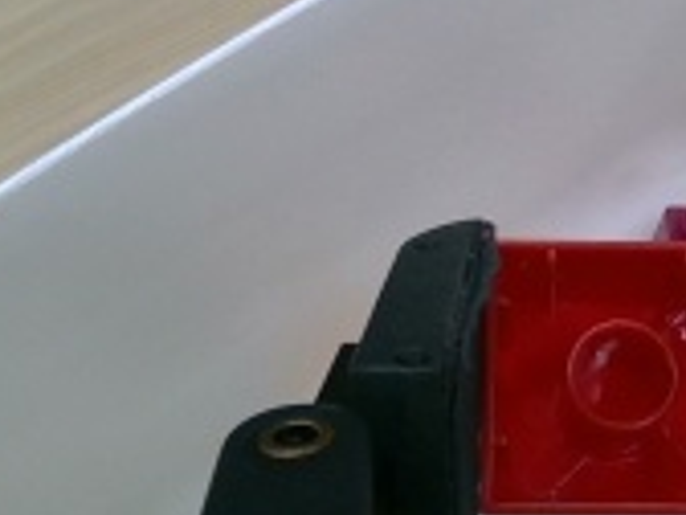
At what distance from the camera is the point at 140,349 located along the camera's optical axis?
0.189 meters

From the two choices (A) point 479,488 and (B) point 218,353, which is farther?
(B) point 218,353

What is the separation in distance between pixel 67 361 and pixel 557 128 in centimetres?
13.3

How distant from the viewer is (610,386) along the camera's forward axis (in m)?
0.090

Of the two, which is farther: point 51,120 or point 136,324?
point 51,120

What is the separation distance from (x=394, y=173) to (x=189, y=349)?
0.191 ft

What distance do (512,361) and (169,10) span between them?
296 millimetres

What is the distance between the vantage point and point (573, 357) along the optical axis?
8.8 centimetres

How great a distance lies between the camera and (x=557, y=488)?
0.088m

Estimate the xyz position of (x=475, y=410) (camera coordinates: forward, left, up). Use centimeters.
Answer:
(8.6, -1.3, -1.5)

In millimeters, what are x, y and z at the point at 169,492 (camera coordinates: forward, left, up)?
(228, 40, -57)

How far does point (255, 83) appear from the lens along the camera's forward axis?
0.160m

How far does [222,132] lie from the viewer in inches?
6.42

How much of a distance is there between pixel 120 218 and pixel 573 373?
97 mm

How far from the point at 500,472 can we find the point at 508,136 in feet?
0.480

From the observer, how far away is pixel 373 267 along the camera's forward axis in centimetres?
22.9

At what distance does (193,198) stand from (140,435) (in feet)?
0.206

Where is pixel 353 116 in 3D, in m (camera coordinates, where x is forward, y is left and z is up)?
(0.182, -0.003, 0.028)

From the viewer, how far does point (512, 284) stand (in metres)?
0.096

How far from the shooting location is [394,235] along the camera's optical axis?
0.223 m

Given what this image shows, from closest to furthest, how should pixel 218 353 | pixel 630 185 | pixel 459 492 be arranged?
pixel 459 492, pixel 218 353, pixel 630 185

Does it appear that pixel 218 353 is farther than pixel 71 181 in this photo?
Yes

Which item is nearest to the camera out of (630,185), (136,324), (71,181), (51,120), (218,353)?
(71,181)
